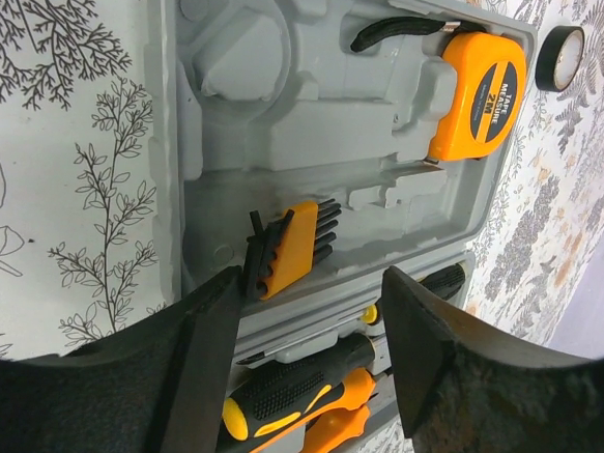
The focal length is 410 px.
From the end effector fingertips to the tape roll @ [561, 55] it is 23.8 cm.
